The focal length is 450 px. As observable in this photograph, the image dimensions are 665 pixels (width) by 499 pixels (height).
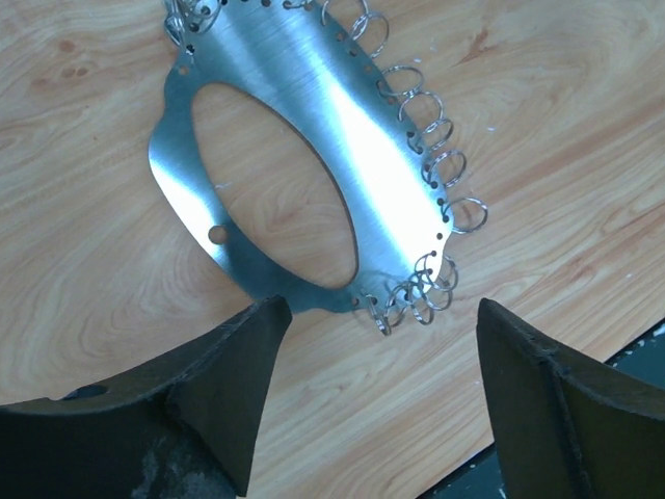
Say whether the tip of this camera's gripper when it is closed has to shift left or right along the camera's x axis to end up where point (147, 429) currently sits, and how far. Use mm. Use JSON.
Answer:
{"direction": "left", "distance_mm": 41}

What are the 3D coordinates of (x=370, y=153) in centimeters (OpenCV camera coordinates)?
(2.0, -4.8, 22.7)

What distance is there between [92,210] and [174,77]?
70mm

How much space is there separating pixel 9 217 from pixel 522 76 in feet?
0.846

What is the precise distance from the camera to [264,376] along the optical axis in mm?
131

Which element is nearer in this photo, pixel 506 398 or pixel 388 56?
pixel 506 398

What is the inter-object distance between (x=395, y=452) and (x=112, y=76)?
23.1 cm

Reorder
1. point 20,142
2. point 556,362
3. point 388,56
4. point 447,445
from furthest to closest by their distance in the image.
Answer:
point 447,445 → point 388,56 → point 20,142 → point 556,362

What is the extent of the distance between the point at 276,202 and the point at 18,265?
11.4cm

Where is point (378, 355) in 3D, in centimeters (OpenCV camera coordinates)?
(2.5, 5.6, 23.7)

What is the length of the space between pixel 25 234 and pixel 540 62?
10.59 inches

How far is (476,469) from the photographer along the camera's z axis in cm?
24.9

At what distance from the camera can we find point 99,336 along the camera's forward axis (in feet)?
0.705

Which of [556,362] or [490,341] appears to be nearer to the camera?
[556,362]

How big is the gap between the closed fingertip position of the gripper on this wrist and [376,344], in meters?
0.093

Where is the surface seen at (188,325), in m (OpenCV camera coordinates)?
(-0.067, 0.036, 0.221)

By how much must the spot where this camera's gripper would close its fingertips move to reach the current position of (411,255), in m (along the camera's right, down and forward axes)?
(0.028, -0.016, 0.085)

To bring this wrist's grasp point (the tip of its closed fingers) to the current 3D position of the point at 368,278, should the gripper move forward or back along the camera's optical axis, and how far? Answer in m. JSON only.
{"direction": "forward", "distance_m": 0.083}

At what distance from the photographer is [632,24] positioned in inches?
9.77

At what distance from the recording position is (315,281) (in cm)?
22.9

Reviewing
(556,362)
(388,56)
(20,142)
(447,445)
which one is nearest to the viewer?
(556,362)

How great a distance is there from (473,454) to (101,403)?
0.238m

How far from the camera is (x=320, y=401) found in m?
0.234

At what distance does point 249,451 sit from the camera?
0.391 feet

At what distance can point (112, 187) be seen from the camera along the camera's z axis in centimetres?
21.1

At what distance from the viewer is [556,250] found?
0.820 feet
